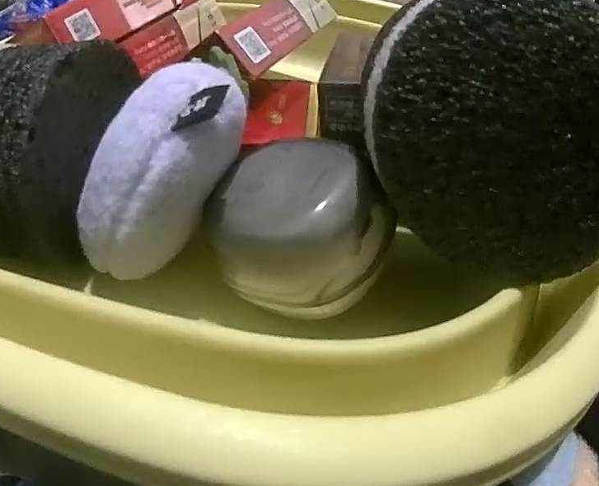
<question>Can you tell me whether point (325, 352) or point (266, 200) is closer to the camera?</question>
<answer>point (325, 352)</answer>
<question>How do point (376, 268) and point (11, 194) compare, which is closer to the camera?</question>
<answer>point (11, 194)</answer>
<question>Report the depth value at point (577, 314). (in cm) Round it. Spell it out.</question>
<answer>eleven centimetres</answer>
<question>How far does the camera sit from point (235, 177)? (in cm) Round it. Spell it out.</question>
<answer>thirteen centimetres</answer>
